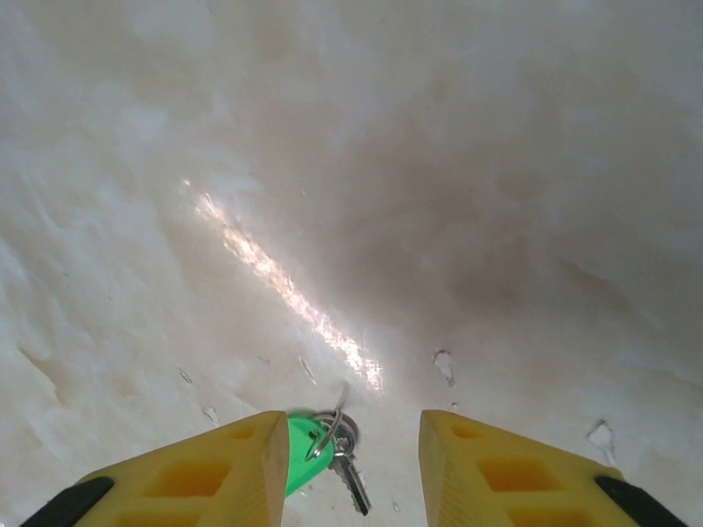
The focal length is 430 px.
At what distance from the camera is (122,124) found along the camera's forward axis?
0.394 feet

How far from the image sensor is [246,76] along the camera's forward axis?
11.1cm

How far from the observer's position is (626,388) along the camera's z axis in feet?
0.398

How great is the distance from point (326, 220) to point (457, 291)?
0.135 feet

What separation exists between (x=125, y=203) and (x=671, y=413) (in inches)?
6.67

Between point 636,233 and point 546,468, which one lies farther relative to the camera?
point 636,233

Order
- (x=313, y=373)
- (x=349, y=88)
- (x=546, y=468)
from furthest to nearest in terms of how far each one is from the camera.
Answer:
(x=313, y=373) > (x=349, y=88) > (x=546, y=468)

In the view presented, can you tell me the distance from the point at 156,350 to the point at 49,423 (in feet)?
0.199

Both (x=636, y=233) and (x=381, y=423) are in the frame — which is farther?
(x=381, y=423)

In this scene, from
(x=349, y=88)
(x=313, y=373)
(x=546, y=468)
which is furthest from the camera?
(x=313, y=373)

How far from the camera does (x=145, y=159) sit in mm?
122

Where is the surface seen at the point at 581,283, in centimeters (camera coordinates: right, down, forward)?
(6.1, 0.4, 11.4)

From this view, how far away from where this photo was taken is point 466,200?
0.368 feet

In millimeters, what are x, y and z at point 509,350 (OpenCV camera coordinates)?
(45, 24, 123)

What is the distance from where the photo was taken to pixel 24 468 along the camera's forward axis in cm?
17.1

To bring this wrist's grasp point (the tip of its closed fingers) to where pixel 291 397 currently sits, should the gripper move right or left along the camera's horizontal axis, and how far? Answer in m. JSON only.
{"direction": "left", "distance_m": 0.020}

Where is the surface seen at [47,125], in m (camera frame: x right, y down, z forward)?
(-0.088, -0.041, 0.124)

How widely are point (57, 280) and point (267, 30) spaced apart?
10.4 cm

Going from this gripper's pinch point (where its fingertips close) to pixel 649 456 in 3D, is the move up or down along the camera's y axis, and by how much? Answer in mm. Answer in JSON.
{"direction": "down", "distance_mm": 21}

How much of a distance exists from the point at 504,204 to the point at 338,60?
5.5cm

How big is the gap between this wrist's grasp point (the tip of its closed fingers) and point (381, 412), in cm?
4.5

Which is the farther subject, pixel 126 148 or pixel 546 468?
pixel 126 148

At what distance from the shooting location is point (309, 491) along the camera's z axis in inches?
5.96

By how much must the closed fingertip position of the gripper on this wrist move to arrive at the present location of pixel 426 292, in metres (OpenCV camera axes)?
(0.020, -0.028, 0.028)

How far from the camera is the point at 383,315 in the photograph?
0.413 ft

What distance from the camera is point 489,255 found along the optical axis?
0.379 ft
